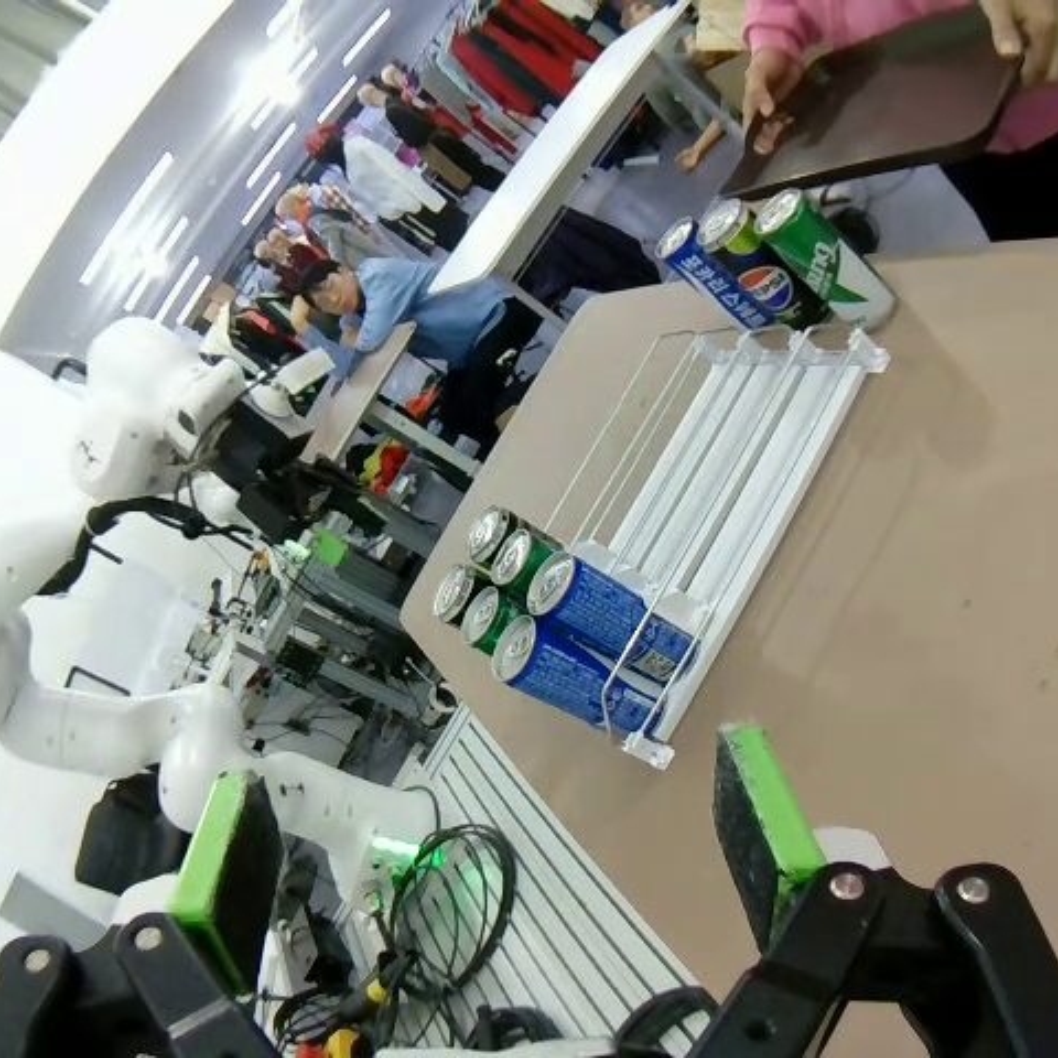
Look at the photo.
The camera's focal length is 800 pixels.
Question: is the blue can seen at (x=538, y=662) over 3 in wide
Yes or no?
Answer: No.

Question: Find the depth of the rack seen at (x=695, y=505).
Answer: About 28.4 in.

